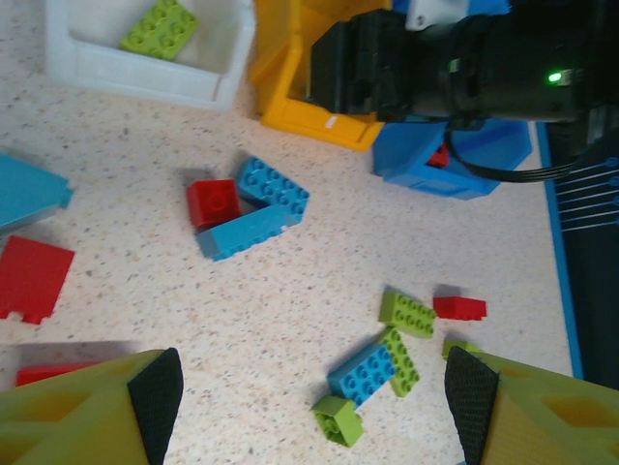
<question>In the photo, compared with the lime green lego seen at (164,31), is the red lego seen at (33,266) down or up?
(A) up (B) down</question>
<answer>B</answer>
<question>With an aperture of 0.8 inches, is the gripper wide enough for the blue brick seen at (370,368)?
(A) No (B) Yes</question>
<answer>A</answer>
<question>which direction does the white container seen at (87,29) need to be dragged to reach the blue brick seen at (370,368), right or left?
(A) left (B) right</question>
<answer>B</answer>
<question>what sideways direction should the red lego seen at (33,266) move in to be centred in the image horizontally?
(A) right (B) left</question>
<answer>A</answer>
